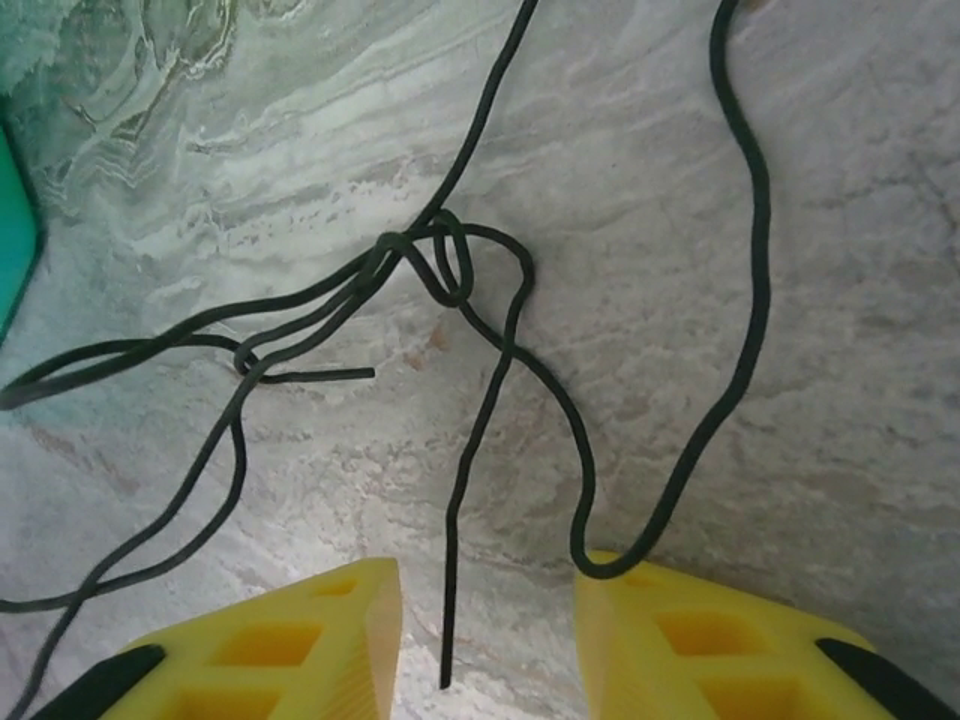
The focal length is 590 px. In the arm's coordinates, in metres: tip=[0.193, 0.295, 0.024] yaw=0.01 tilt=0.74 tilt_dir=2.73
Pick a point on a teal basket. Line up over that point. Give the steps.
Teal basket: at (18, 225)
Going straight down, the gripper lands at: (523, 559)
Error right in the image ≈ -0.201 m
Error up in the image ≈ 0.068 m
Image right, in the arm's axes = (cos(yaw), sin(yaw)) = (cos(0.01), sin(0.01)) = (1.000, 0.010)
Image up, in the arm's axes = (-sin(yaw), cos(yaw)) = (-0.010, 1.000)
Move = error right * image right + error up * image up = -0.201 * (1.000, 0.010) + 0.068 * (-0.010, 1.000) = (-0.202, 0.066) m
New position = tip + move = (0.193, 0.295) + (-0.202, 0.066) = (-0.009, 0.361) m
Distance to move = sqrt((-0.202)^2 + 0.066^2) = 0.213 m
Lined up before moving (within 0.02 m)? 0.213 >= 0.02, so no
